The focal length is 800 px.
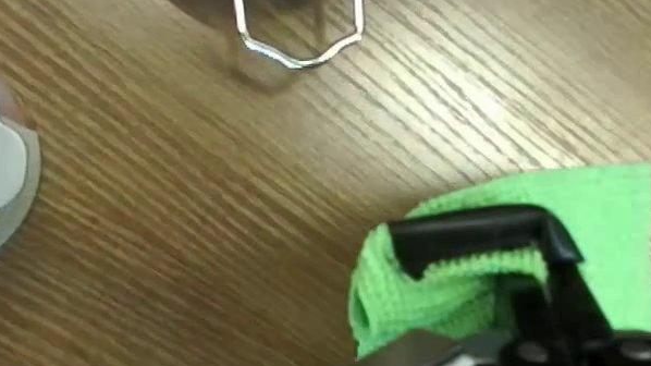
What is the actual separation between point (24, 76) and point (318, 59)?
86 mm

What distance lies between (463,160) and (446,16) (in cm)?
4.8

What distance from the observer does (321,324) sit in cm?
25.4

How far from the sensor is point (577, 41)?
0.273m

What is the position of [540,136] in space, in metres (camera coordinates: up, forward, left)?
(0.016, 0.269, -0.074)

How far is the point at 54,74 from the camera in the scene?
24.9 cm

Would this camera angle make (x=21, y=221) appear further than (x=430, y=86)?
No

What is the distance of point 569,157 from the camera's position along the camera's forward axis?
270 mm

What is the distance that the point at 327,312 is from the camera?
255mm

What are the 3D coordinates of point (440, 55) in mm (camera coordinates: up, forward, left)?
(42, 265, -38)

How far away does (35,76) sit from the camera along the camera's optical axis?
0.248 metres

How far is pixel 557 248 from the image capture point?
0.548 feet

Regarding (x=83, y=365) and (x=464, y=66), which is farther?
(x=464, y=66)

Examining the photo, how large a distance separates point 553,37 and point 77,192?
0.532 ft

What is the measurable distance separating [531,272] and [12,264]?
0.503 feet

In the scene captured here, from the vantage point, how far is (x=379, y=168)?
0.853 feet

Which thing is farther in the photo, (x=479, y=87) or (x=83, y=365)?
(x=479, y=87)

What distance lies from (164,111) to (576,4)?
143 millimetres

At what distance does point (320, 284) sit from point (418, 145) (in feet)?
0.183

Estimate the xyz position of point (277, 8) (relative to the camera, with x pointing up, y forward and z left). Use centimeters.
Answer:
(5.5, 25.8, 1.5)

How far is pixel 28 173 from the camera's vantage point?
224mm
